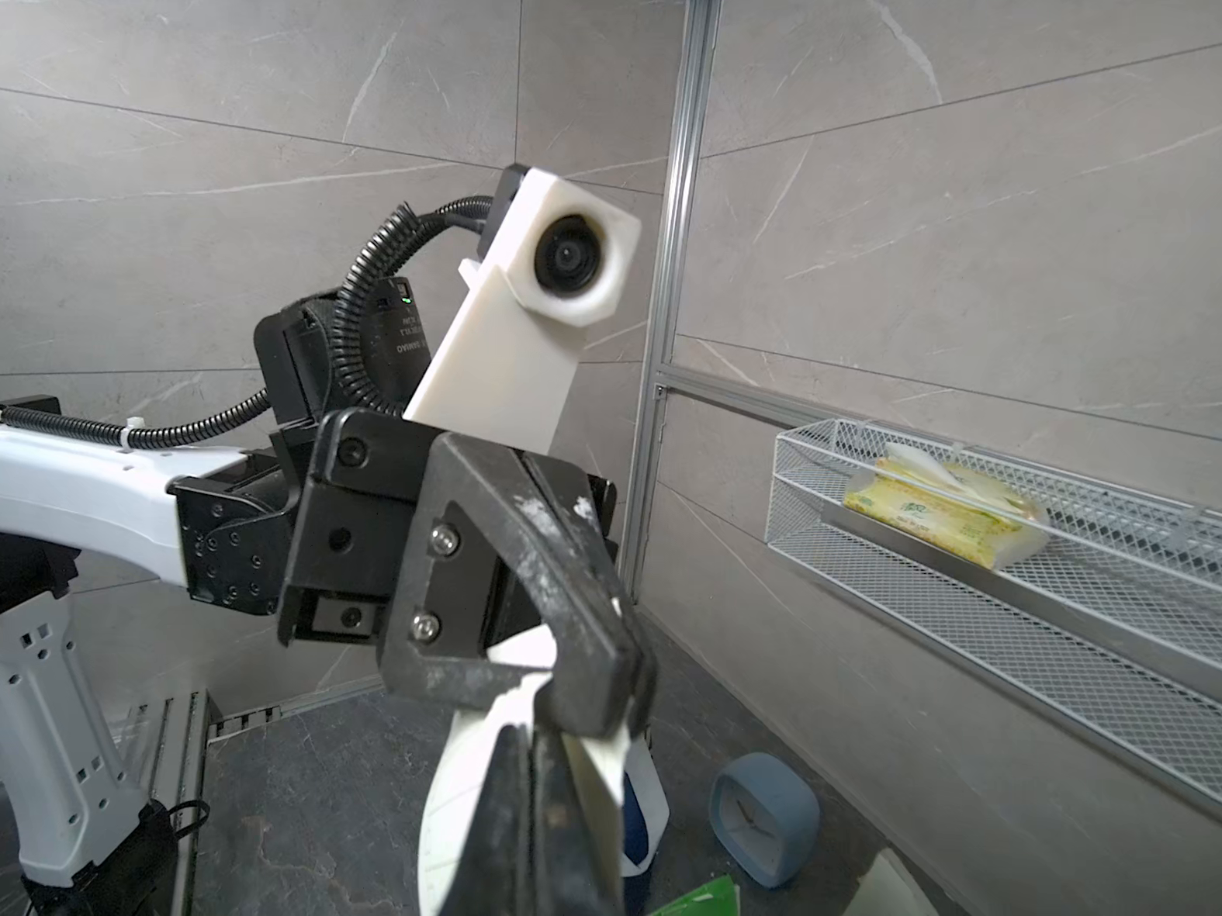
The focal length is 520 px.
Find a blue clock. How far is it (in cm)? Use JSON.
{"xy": [763, 816], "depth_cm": 52.4}
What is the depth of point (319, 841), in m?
0.554
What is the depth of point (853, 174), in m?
0.609
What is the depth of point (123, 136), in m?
0.537
